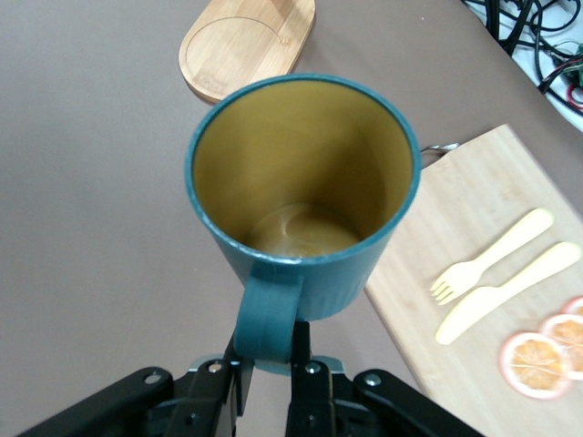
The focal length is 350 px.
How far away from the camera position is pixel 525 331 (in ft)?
1.104

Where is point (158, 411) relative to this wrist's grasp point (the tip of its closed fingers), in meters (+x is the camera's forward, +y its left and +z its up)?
(-0.059, 0.031, 0.005)

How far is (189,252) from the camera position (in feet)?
1.200

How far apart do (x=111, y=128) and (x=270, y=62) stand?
20.2cm

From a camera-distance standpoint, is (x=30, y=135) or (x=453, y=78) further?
(x=453, y=78)

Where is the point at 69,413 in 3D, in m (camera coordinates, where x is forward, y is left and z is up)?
(0.095, 0.061, -0.052)

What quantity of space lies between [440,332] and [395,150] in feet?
0.842

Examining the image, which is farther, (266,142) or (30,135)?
(30,135)

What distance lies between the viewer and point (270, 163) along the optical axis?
0.172 metres

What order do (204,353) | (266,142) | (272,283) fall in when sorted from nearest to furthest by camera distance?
(272,283) → (266,142) → (204,353)

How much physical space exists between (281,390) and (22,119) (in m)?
0.416

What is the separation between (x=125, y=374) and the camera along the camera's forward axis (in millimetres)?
329

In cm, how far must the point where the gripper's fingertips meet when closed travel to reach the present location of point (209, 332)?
19.8

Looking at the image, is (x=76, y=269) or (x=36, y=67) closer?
(x=76, y=269)

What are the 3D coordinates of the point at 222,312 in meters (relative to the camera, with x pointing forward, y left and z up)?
(0.349, 0.071, -0.090)

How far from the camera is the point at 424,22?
46.8 cm

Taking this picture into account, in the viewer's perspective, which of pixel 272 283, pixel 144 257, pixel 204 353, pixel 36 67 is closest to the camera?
pixel 272 283

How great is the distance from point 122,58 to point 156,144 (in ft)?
0.430

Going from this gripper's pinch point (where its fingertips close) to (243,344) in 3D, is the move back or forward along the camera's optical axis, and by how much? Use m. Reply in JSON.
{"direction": "back", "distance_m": 0.051}

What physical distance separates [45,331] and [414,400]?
36.8 cm

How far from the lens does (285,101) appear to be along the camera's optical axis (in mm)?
146

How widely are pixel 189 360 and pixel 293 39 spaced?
38.8cm

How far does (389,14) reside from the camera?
18.50 inches

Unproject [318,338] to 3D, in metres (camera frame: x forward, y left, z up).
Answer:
(0.346, -0.023, -0.114)

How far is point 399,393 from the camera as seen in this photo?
10.3cm

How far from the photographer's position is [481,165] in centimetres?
39.0

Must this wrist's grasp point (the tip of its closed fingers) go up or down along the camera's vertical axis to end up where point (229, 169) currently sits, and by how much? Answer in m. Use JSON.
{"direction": "up", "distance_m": 0.085}
